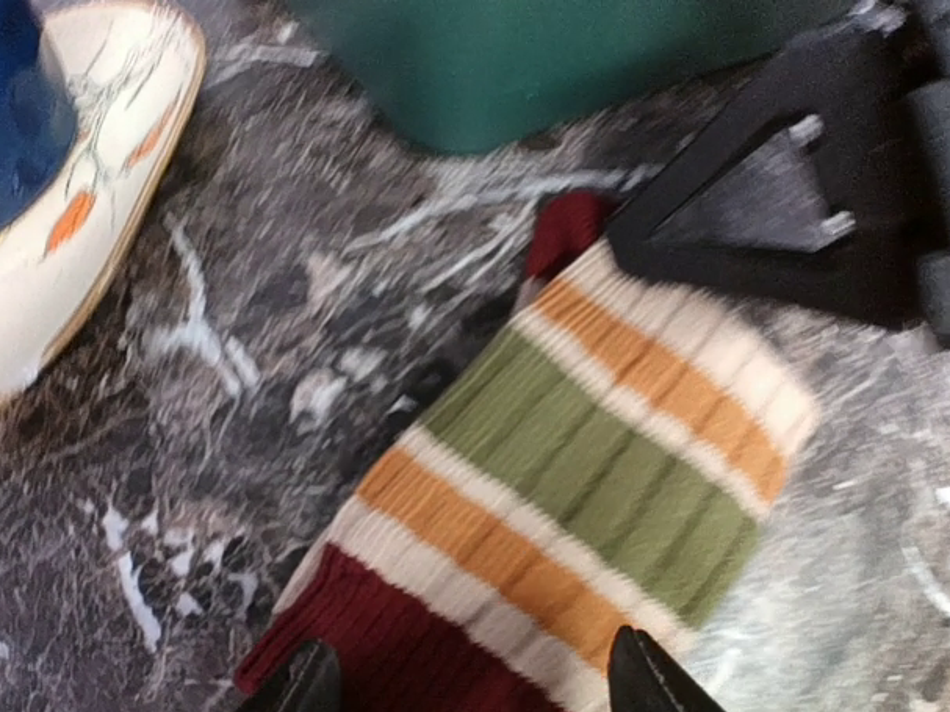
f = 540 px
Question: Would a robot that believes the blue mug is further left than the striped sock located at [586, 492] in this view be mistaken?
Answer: No.

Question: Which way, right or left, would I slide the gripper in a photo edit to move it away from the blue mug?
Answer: Right.

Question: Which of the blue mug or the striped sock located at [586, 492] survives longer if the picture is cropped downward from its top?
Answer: The striped sock.

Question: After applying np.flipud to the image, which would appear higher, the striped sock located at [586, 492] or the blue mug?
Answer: The striped sock.

